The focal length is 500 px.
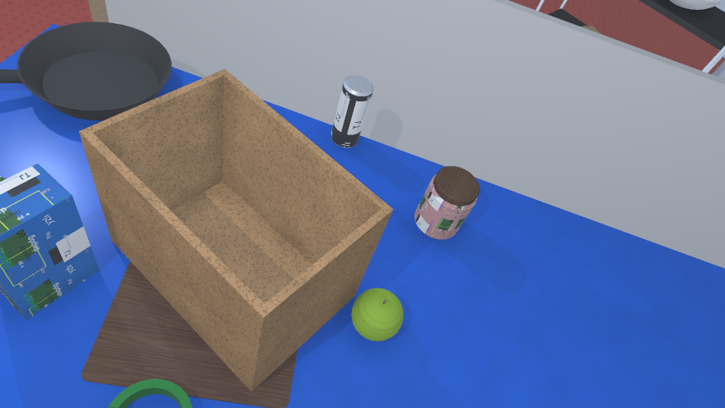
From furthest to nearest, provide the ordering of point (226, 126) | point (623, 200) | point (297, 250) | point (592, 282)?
1. point (623, 200)
2. point (592, 282)
3. point (297, 250)
4. point (226, 126)

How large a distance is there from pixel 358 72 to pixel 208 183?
44.3cm

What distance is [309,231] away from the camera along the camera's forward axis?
0.721 m

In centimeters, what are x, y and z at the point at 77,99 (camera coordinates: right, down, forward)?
(-49.1, -18.0, 86.4)

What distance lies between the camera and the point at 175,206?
0.770 m

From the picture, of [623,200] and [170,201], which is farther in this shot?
[623,200]

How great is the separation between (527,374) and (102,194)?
25.05 inches

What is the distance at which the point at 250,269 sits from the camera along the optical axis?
0.739 metres

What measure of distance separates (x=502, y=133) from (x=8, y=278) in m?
0.911

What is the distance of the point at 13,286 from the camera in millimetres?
575

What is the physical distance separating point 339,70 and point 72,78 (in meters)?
0.510

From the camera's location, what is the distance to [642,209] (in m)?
1.144

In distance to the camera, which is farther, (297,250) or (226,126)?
(297,250)

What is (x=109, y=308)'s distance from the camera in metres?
0.663

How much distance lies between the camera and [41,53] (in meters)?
0.881

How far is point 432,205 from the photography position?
0.803 meters

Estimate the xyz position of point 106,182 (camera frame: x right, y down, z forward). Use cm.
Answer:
(-29.8, -2.5, 58.3)

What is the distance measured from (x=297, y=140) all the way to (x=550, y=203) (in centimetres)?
79.1

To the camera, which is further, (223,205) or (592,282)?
(592,282)

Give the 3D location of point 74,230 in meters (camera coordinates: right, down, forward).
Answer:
(-0.345, 0.031, 0.600)

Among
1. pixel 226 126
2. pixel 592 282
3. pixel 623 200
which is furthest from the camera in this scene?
pixel 623 200

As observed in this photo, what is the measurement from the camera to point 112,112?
0.826 meters

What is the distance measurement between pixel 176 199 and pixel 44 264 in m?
0.207
